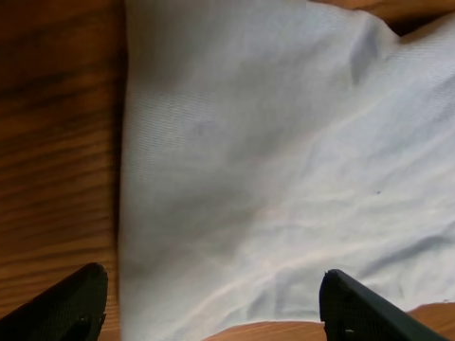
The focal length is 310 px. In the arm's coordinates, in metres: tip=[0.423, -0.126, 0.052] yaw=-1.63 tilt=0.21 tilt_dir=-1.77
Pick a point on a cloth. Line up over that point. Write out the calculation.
Cloth: pixel (291, 170)
Spot straight below the gripper: (190, 192)
Gap right in the picture ≈ 0.043 m
Gap up in the picture ≈ 0.012 m
Picture right, in the arm's axes = (cos(yaw), sin(yaw)) = (cos(-1.63), sin(-1.63)) = (-0.059, -0.998)
Picture up, in the arm's axes = (-sin(yaw), cos(yaw)) = (0.998, -0.059)
Move = gap right * picture right + gap up * picture up = 0.043 * (-0.059, -0.998) + 0.012 * (0.998, -0.059) = (0.009, -0.044) m
New position = tip + move = (0.423, -0.126) + (0.009, -0.044) = (0.432, -0.170) m
Length of the move = sqrt(0.009^2 + (-0.044)^2) = 0.045 m
Lined up to begin with (within 0.02 m)? 0.045 >= 0.02, so no
